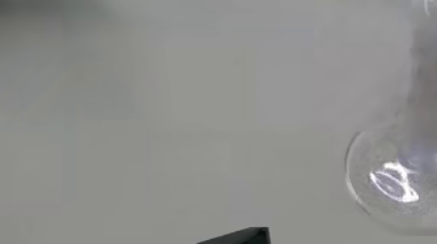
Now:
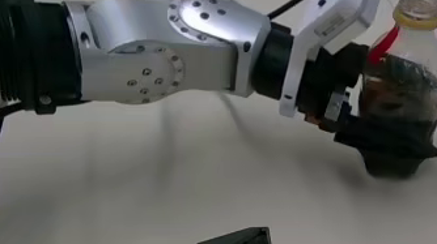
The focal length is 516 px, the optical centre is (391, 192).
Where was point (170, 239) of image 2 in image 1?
out of view
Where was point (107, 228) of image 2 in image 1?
out of view
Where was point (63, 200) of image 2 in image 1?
out of view
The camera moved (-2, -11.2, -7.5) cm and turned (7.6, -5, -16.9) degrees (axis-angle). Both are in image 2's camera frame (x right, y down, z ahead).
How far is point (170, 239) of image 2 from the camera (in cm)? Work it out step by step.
Same point in image 1: out of view, so can't triangulate
Depth: about 36.6 cm
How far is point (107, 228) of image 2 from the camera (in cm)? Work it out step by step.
Same point in image 1: out of view, so can't triangulate
Depth: about 36.3 cm
